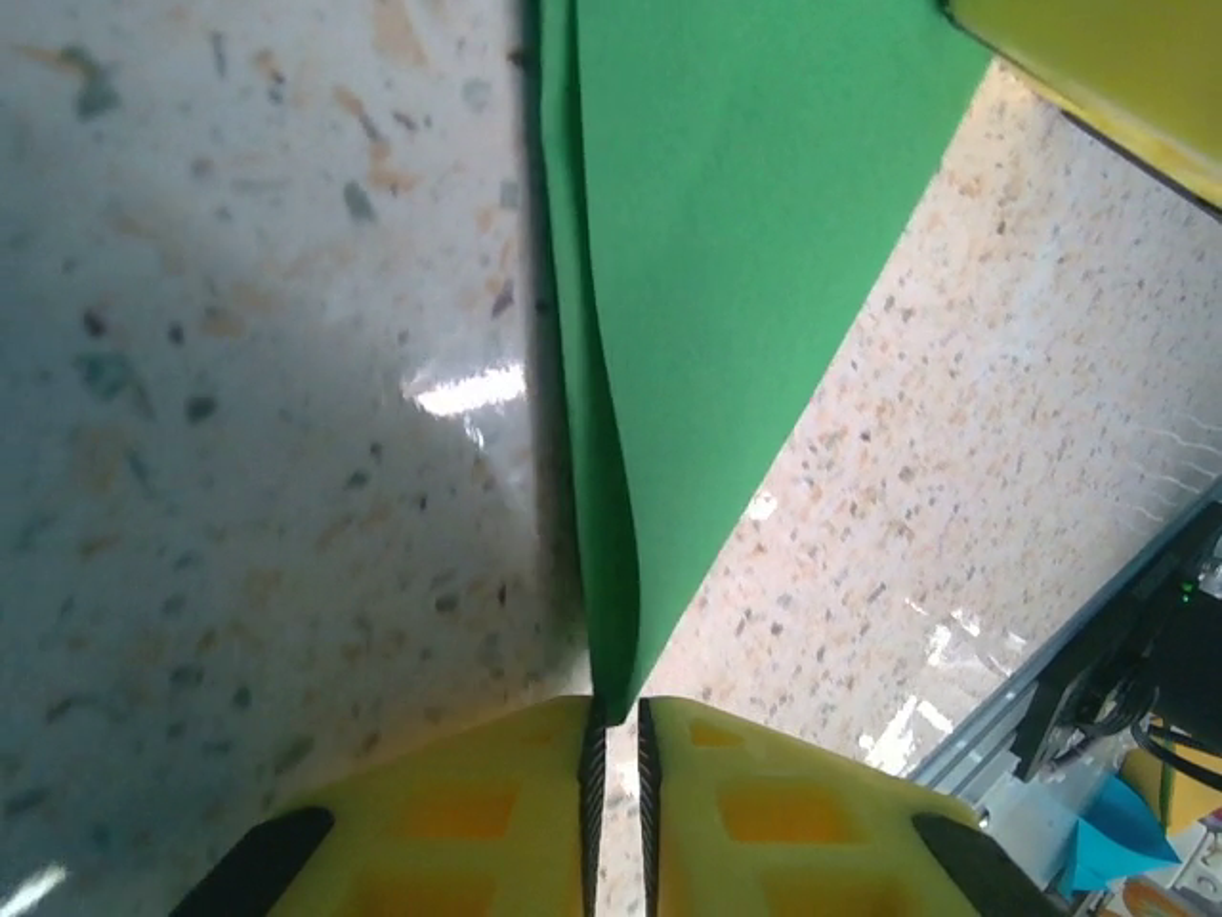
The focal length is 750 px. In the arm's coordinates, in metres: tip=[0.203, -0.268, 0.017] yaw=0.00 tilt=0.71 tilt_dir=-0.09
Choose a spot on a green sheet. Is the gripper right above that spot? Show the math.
Green sheet: pixel (739, 151)
Where the gripper would land: (615, 725)
Error right in the image ~ 0.020 m
Error up in the image ~ 0.065 m
Image right, in the arm's axes = (cos(yaw), sin(yaw)) = (cos(0.00), sin(0.00)) = (1.000, 0.000)
Image up, in the arm's axes = (-sin(yaw), cos(yaw)) = (0.000, 1.000)
Move = error right * image right + error up * image up = 0.020 * (1.000, 0.000) + 0.065 * (0.000, 1.000) = (0.020, 0.065) m
Target = tip + move = (0.203, -0.268) + (0.020, 0.065) = (0.223, -0.203) m
Length of the move = sqrt(0.020**2 + 0.065**2) = 0.068 m
Lined up (within 0.02 m)? 0.068 >= 0.02, so no
